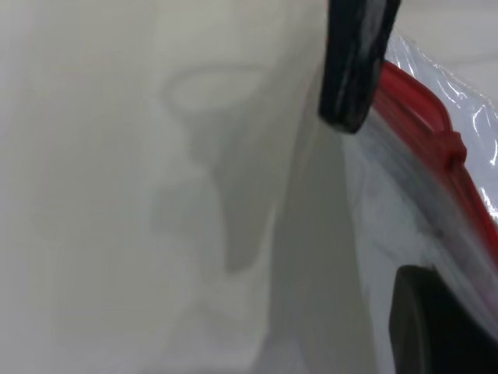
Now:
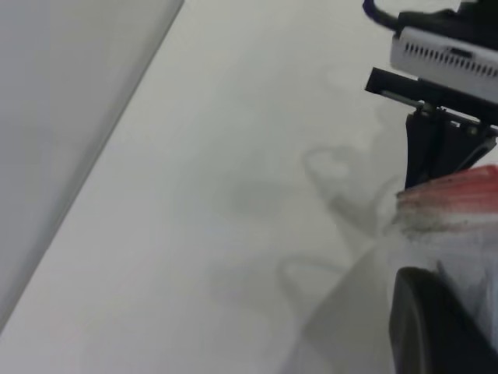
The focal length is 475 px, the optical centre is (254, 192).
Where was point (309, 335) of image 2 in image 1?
[208, 281]
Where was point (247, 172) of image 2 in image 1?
[103, 68]
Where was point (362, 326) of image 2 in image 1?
[274, 258]
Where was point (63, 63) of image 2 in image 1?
out of view
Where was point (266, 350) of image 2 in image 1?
[153, 311]
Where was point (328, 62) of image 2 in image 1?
out of view
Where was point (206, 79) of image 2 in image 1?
out of view
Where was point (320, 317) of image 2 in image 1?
[220, 255]
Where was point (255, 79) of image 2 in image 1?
out of view
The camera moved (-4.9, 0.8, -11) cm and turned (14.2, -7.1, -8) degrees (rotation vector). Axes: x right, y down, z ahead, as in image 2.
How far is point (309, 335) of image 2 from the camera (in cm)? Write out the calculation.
In image 1: (208, 281)
Lens distortion: small
With the camera's turn undone = (208, 281) rotated by (-14.2, 7.1, 8) degrees = (244, 406)
Parallax in y = 406 − 335 = 71 px
Pixels from centre = 406 − 192 = 214 px
Depth = (focal length × move down − pixels from centre × move ahead) / parallax = (475 × 0.8 − 214 × (-11)) / 71 = (380 − (-2354)) / 71 = 2734 / 71 = 38.5 cm
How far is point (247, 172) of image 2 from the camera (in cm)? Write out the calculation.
In image 1: (103, 68)
Lens distortion: small
With the camera's turn undone = (103, 68) rotated by (-14.2, 7.1, 8) degrees = (179, 176)
Parallax in x = 179 − 247 = -68 px
Pixels from centre = 179 − 254 = -75 px
Depth = (focal length × move right − pixels from centre × move ahead) / parallax = (475 × (-4.9) − (-75) × (-11)) / (-68) = (-2327.5 − 825) / (-68) = -3152.5 / (-68) = 46.4 cm
